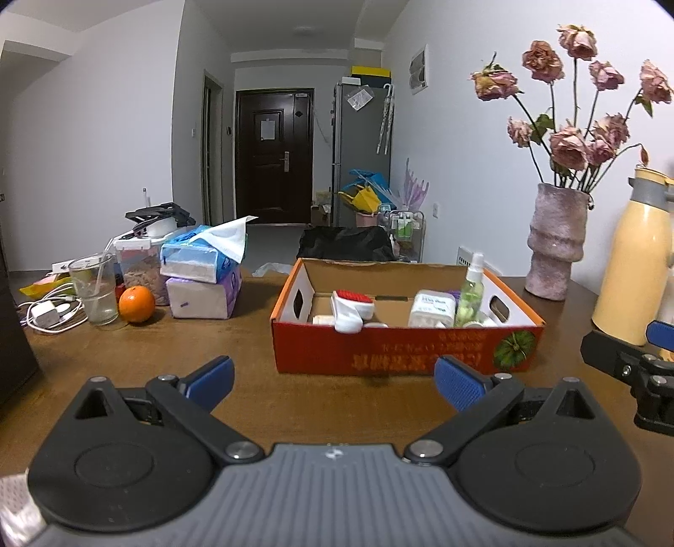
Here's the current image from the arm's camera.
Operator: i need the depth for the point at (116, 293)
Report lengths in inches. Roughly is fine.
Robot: 19 in
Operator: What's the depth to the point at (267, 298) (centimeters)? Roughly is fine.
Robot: 55 cm
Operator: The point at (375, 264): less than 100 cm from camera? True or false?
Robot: true
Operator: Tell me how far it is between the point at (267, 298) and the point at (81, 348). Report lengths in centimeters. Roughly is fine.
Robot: 33 cm
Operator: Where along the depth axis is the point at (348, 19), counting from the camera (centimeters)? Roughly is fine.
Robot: 263 cm
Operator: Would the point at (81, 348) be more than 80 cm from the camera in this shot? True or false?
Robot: false
